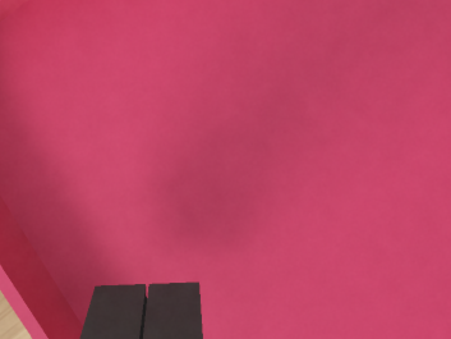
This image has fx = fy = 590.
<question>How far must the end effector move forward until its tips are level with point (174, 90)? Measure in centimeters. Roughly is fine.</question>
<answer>2 cm from the fingertips.</answer>
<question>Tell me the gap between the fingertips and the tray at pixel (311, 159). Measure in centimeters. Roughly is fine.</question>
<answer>The tray is 6 cm away.</answer>
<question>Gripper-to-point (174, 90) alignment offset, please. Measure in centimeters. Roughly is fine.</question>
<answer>1 cm to the right and 5 cm up should do it.</answer>
